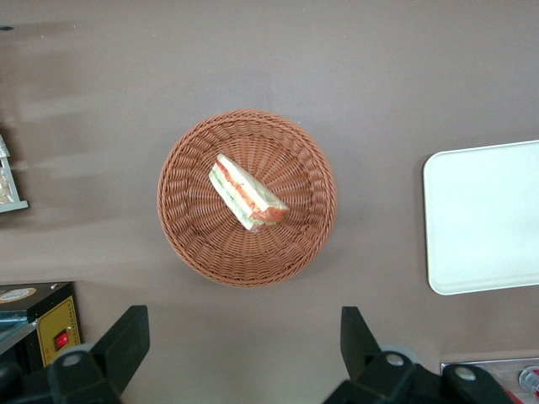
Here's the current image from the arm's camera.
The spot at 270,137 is 2 cm above the table.
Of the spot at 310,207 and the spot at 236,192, the spot at 310,207 is lower.
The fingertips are 43 cm off the table.
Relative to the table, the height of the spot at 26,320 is 12 cm.
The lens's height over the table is 58 cm.
